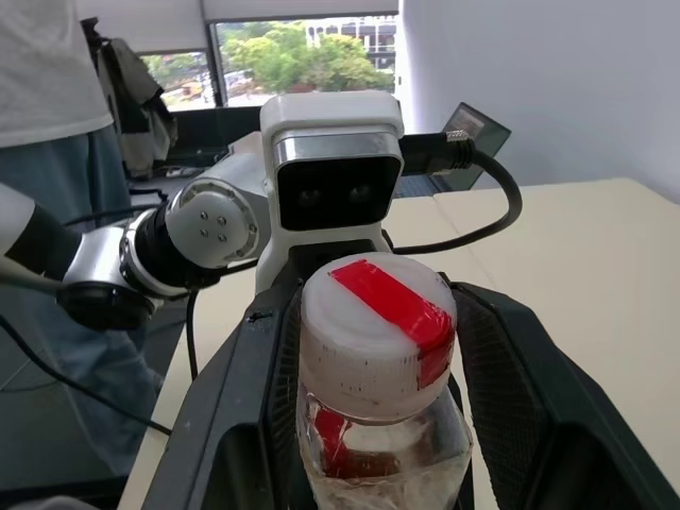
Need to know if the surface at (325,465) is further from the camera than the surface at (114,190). no
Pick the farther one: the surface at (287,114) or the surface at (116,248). surface at (116,248)
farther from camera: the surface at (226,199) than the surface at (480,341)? yes
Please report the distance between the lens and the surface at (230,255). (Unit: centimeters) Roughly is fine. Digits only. 24
